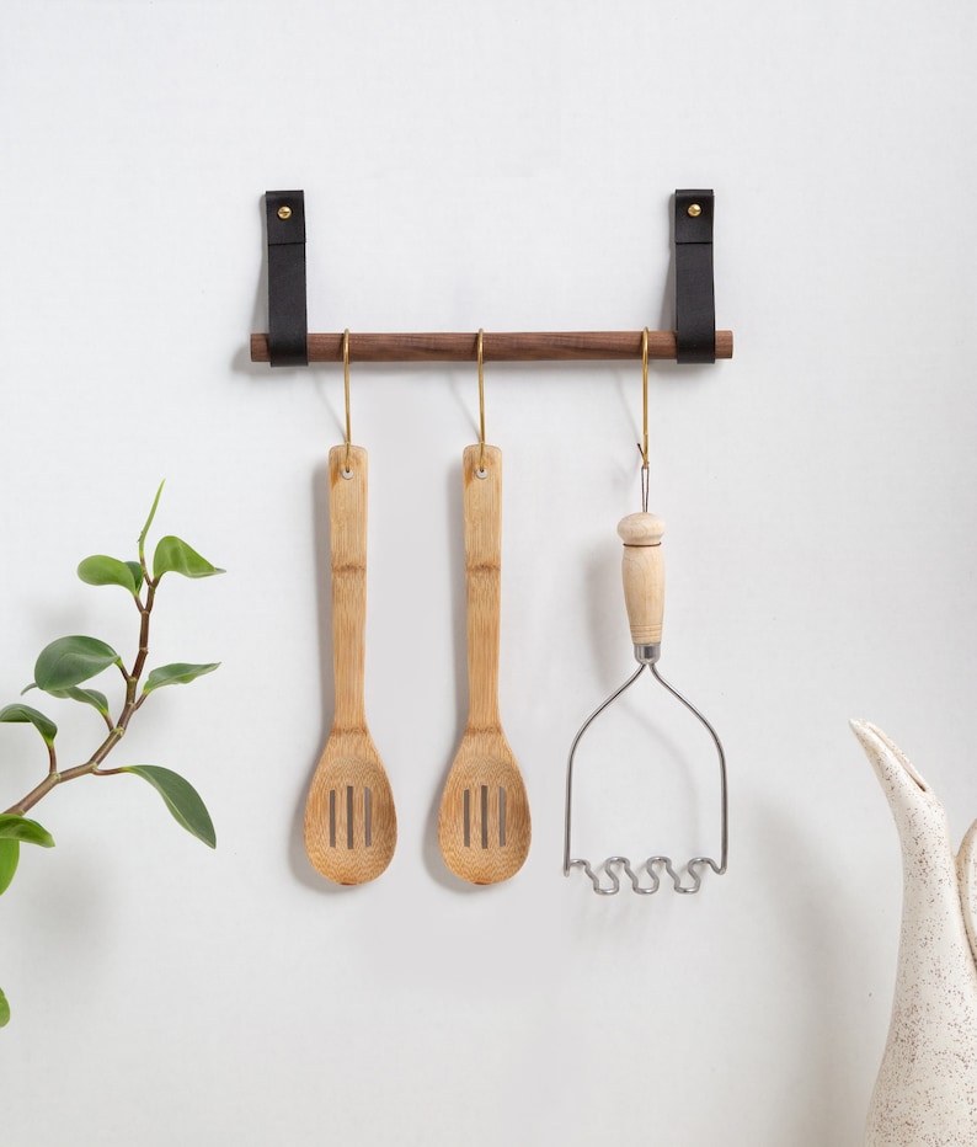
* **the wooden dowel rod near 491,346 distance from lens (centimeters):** 100.9
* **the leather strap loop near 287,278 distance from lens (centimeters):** 102.0
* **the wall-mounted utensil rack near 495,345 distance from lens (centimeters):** 100.9
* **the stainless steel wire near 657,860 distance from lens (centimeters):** 103.9
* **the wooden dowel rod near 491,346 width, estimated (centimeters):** 2.0
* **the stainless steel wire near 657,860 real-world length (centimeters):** 16.1
